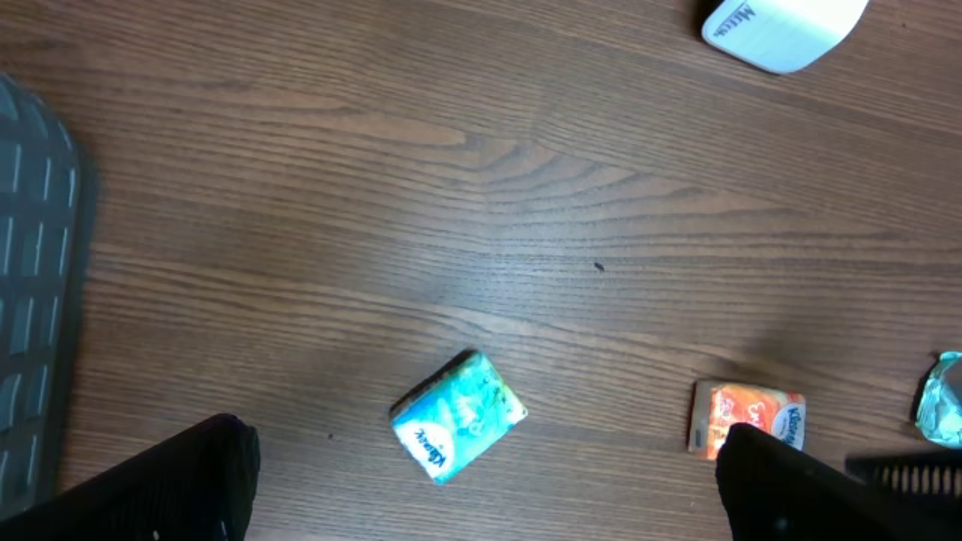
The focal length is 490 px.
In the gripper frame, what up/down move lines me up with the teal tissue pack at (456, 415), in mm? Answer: 146 mm down
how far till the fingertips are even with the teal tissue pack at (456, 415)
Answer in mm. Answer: Approx. 167 mm
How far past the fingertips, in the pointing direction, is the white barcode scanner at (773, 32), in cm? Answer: Approx. 31.4 cm
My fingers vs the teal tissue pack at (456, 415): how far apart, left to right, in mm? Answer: 17 mm to the left
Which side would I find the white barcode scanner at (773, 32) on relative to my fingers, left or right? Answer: Right
